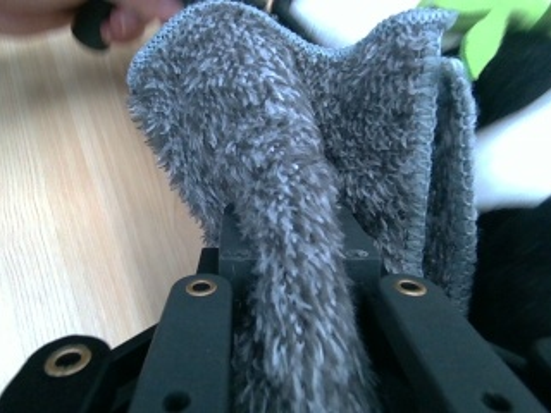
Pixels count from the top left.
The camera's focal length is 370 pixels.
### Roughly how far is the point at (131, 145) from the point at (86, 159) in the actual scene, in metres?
0.028 m

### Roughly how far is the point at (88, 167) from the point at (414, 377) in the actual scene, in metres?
0.216 m

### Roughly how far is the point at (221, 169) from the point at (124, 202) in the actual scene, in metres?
0.132 m

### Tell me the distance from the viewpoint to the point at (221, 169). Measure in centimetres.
9.8 cm

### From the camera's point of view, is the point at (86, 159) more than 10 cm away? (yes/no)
yes

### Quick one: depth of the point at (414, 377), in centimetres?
5.8 cm

